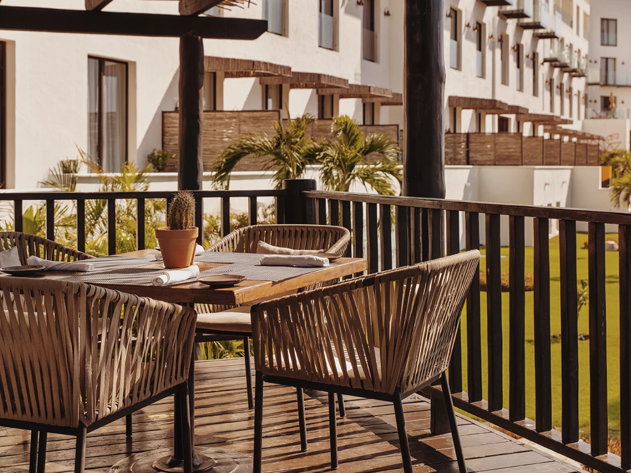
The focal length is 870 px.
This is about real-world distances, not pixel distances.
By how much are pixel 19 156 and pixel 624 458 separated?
11.4m

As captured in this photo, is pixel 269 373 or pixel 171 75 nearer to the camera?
pixel 269 373

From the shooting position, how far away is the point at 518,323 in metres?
3.37

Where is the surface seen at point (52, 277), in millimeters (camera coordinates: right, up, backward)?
(-933, -144, -3103)

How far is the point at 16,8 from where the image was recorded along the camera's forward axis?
18.6 feet

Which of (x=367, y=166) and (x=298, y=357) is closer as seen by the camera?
(x=298, y=357)

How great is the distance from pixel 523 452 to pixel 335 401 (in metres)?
0.81

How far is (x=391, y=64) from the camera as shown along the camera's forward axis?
23477mm

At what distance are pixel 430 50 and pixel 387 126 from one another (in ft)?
45.4

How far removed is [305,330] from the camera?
2831 millimetres

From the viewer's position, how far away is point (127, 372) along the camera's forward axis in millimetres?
2649

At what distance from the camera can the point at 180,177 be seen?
685 centimetres

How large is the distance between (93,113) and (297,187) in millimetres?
10119

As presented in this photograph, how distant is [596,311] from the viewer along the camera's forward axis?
2.99m

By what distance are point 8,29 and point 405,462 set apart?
13.5ft

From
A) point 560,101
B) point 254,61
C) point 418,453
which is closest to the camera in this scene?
point 418,453

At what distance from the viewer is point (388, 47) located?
2349 centimetres

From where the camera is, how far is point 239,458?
355 cm

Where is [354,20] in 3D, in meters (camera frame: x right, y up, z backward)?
(0.97, 5.33, -21.43)

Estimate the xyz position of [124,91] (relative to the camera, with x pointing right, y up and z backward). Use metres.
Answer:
(-3.31, 2.50, -15.08)

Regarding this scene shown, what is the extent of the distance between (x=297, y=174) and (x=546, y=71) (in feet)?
101

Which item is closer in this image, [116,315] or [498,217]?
[116,315]

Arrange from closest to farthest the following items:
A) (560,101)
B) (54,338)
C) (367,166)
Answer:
(54,338), (367,166), (560,101)
